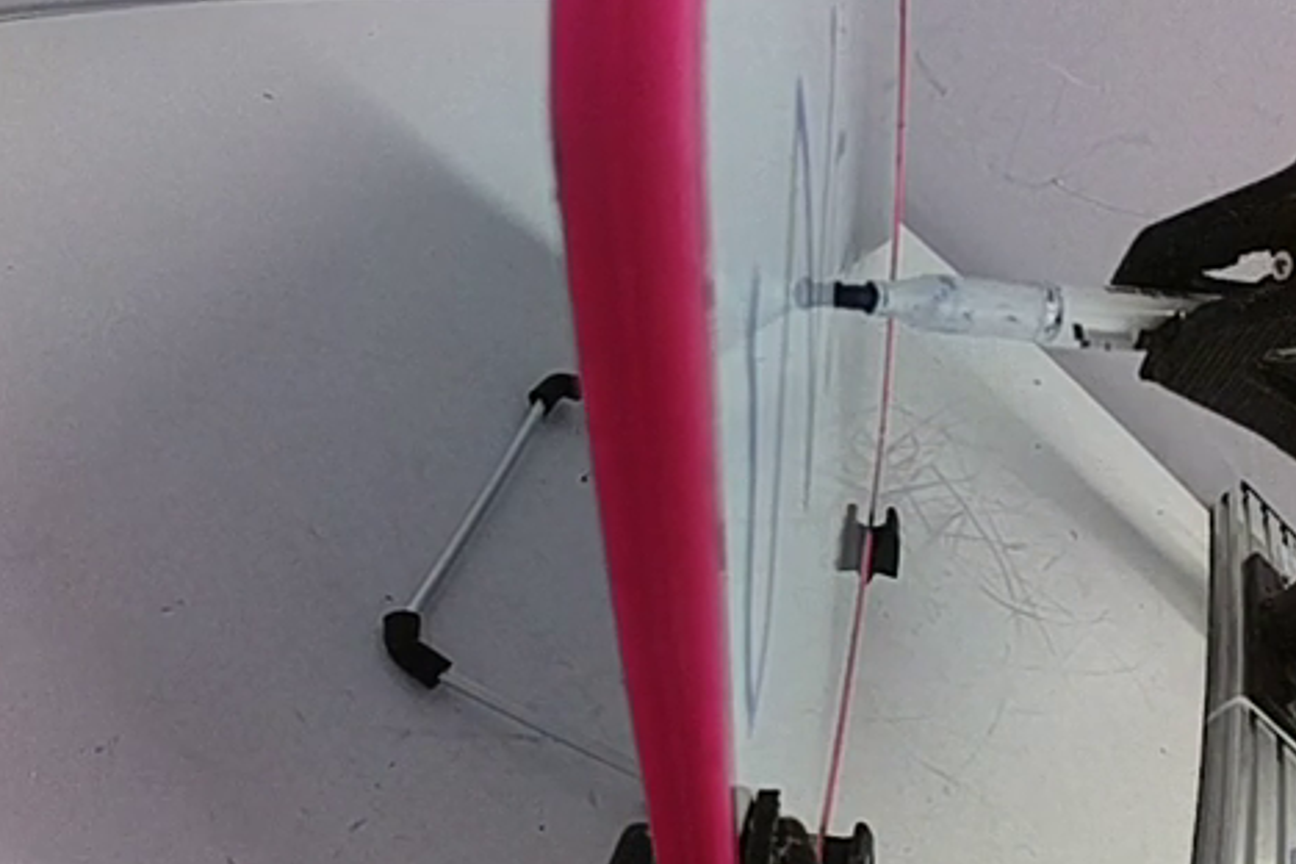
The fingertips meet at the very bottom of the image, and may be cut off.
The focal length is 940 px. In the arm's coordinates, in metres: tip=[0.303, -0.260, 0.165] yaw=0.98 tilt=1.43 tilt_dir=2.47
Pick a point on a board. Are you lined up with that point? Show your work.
Board: at (674, 78)
Spot straight below the gripper: below the picture
Gap right in the picture ~ -0.044 m
Gap up in the picture ~ -0.007 m (as if seen from straight overhead; perspective puts the point's pixel above the landing spot)
Picture right, in the arm's axes = (cos(yaw), sin(yaw)) = (cos(0.98), sin(0.98)) = (0.557, 0.830)
Picture up, in the arm's axes = (-sin(yaw), cos(yaw)) = (-0.830, 0.557)
Move = gap right * picture right + gap up * picture up = -0.044 * (0.557, 0.830) + (-0.007) * (-0.830, 0.557) = (-0.019, -0.040) m
Target = tip + move = (0.303, -0.260) + (-0.019, -0.040) = (0.284, -0.300) m
Distance to move = sqrt((-0.019)**2 + (-0.040)**2) = 0.044 m
Lined up (within 0.02 m)? 0.044 >= 0.02, so no
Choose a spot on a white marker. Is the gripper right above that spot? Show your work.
White marker: at (1037, 314)
Spot straight below the gripper: below the picture
Gap right in the picture ~ 0.025 m
Gap up in the picture ~ 0.066 m
Picture right, in the arm's axes = (cos(yaw), sin(yaw)) = (cos(0.98), sin(0.98)) = (0.557, 0.830)
Picture up, in the arm's axes = (-sin(yaw), cos(yaw)) = (-0.830, 0.557)
Move = gap right * picture right + gap up * picture up = 0.025 * (0.557, 0.830) + 0.066 * (-0.830, 0.557) = (-0.041, 0.058) m
Target = tip + move = (0.303, -0.260) + (-0.041, 0.058) = (0.262, -0.202) m
Distance to move = sqrt((-0.041)**2 + 0.058**2) = 0.071 m
Lined up (within 0.02 m)? 0.071 >= 0.02, so no
